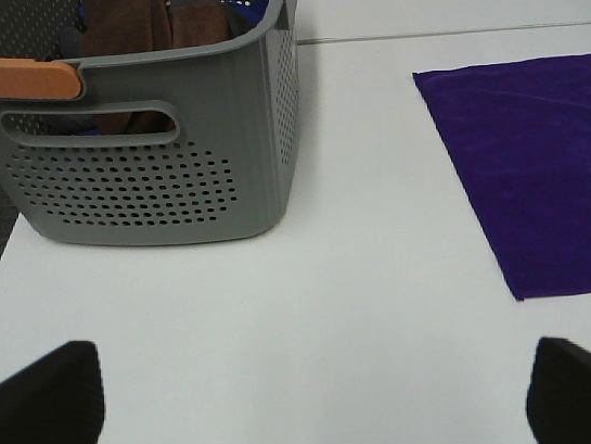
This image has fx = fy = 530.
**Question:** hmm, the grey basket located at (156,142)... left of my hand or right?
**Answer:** left

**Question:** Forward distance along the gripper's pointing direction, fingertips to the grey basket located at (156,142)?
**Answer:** 0.269 m

